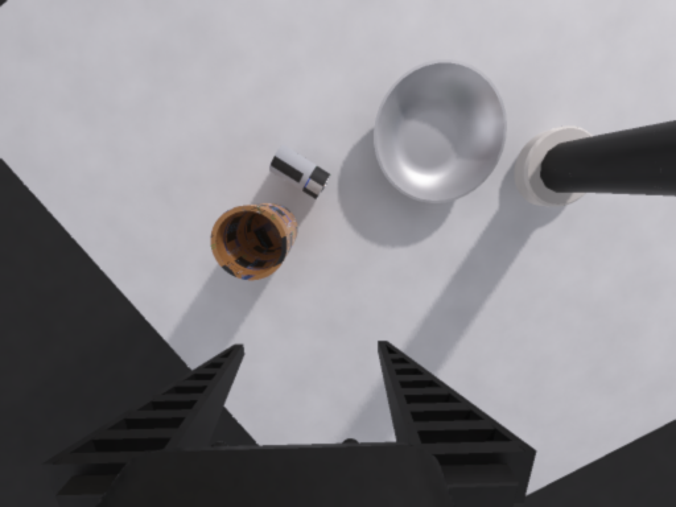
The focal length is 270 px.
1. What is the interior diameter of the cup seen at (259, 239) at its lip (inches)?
2.2
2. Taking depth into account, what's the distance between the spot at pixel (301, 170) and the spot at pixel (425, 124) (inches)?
6.0
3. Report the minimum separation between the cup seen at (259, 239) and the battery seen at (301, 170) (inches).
1.1
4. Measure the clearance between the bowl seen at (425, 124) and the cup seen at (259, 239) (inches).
4.4
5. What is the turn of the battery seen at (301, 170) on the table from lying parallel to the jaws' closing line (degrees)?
33
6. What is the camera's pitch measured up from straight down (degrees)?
13
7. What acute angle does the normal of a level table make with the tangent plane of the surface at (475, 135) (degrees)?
53
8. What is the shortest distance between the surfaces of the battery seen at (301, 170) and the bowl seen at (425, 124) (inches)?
2.1
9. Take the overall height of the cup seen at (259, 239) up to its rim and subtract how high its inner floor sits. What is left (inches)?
4.0
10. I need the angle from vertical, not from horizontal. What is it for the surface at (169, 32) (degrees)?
90
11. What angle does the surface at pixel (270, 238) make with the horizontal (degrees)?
0
